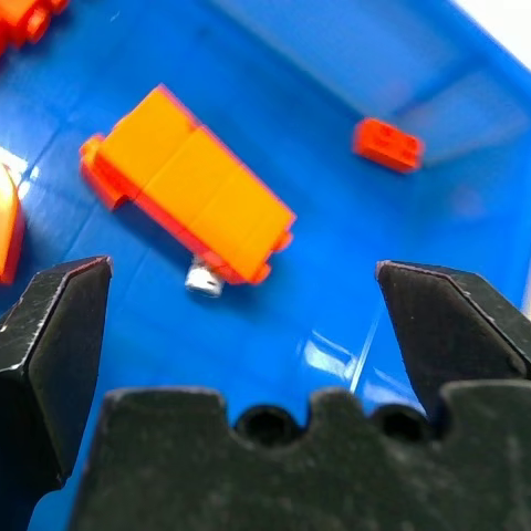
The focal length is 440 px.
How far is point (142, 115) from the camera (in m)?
0.14
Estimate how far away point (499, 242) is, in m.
0.16
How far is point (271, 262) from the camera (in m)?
0.18
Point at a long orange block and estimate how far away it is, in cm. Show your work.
Location: (159, 160)
Edges: (115, 127), (268, 271)
Span in pixels = sqrt((268 - 115)**2 + (271 - 127)**2) = 210 px
Actual span ~ 6.7 cm
Distance = focal length * actual span / span in pixels = 440 * 6.7 / 210 = 14.0 cm
